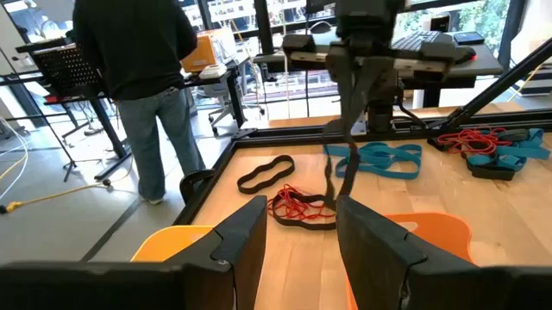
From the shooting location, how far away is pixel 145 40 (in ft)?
4.483

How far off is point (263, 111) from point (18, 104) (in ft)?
10.630

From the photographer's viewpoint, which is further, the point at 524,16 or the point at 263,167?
the point at 524,16

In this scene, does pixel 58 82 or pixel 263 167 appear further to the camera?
pixel 58 82

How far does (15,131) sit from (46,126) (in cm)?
32.3

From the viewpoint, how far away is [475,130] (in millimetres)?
584

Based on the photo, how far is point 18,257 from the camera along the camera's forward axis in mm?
1802

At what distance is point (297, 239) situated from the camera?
17.05 inches

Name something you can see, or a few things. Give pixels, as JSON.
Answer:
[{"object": "black band", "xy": [329, 176]}]

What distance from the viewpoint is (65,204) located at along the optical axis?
7.462 feet

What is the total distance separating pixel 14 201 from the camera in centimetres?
243.9

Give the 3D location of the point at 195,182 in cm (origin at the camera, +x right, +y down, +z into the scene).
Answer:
(-17.7, 5.4, 59.3)

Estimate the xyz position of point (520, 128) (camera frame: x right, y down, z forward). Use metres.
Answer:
(0.510, -0.061, 0.582)

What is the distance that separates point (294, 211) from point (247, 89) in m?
2.699

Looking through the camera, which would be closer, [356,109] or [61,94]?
[356,109]

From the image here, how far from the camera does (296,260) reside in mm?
401

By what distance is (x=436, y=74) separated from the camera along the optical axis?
308mm

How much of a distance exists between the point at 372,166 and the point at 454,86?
473 millimetres
